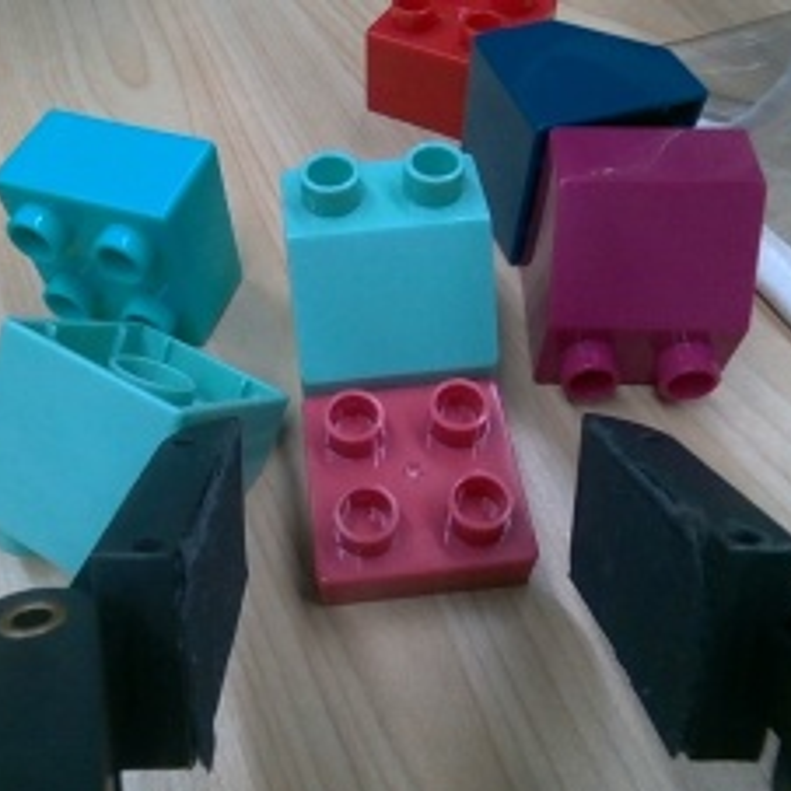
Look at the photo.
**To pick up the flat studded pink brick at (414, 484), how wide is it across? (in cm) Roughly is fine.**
3 cm

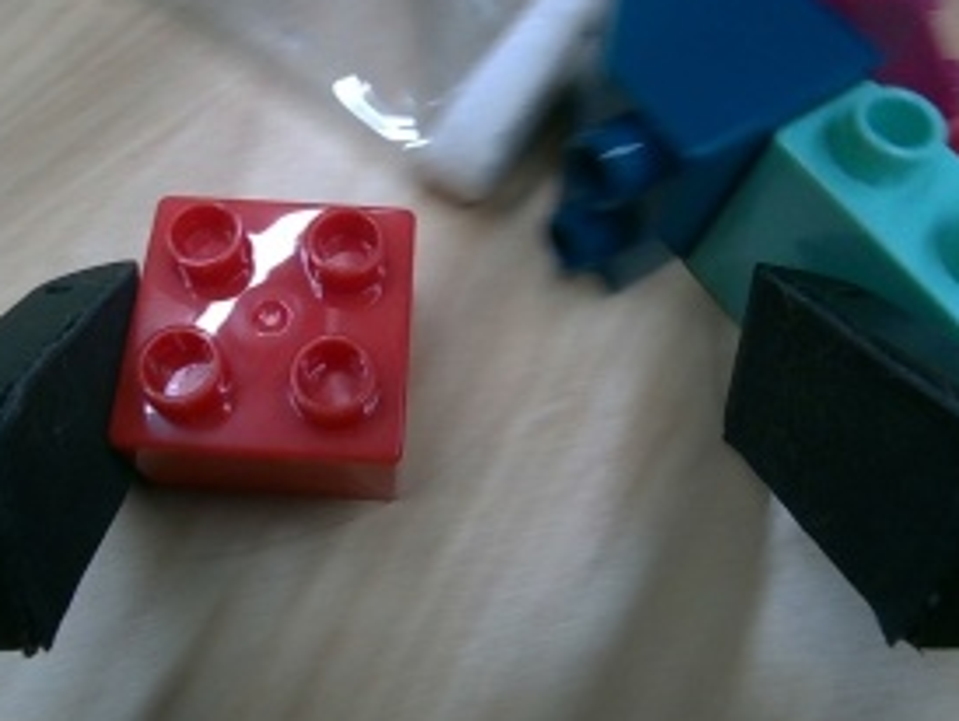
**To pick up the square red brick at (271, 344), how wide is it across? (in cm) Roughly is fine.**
3 cm

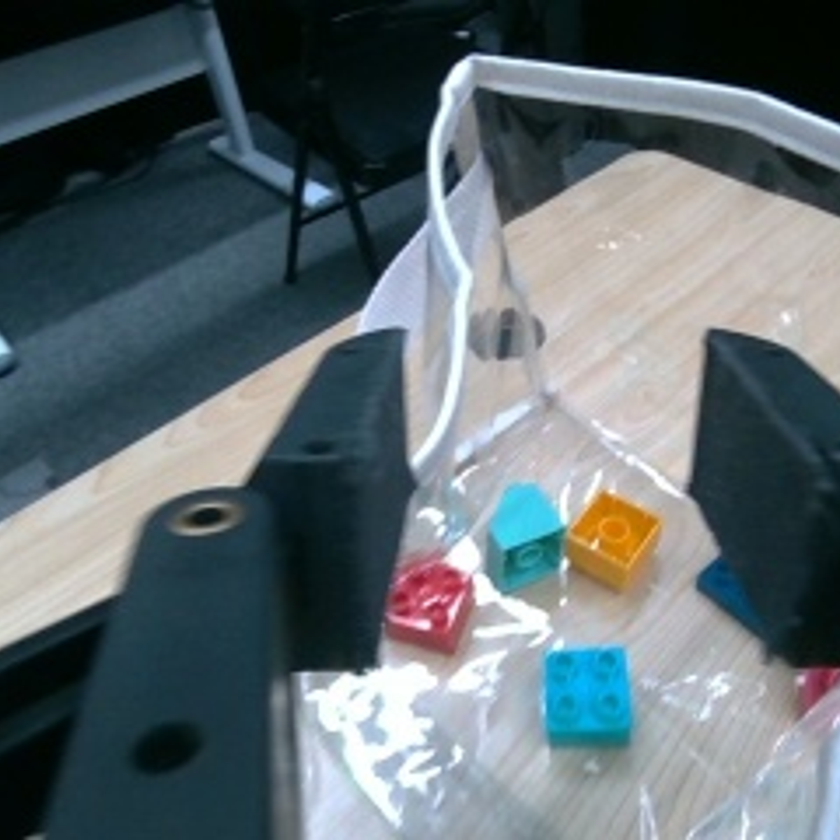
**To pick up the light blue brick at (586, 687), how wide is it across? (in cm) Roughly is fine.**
3 cm

